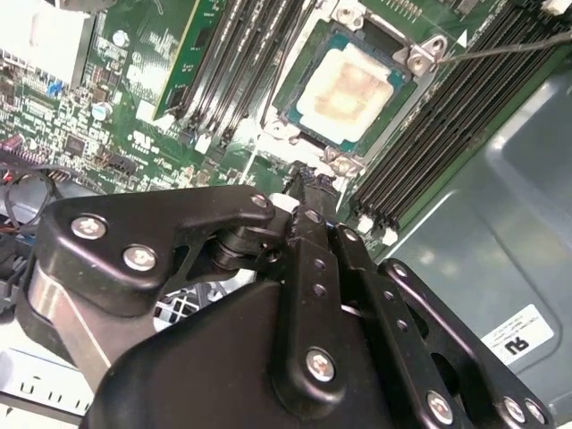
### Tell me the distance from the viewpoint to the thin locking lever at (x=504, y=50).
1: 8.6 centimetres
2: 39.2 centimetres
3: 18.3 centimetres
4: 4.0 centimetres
3

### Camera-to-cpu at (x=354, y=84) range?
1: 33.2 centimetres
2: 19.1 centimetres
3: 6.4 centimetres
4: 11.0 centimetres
2

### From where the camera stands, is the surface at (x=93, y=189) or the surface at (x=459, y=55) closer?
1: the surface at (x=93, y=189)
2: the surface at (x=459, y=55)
2

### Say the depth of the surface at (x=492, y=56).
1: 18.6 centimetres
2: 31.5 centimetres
1

